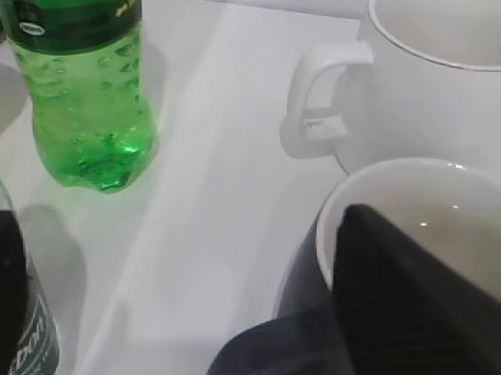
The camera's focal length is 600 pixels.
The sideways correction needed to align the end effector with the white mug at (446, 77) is 10.7 cm right.
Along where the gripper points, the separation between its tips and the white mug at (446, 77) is 12.3 cm.
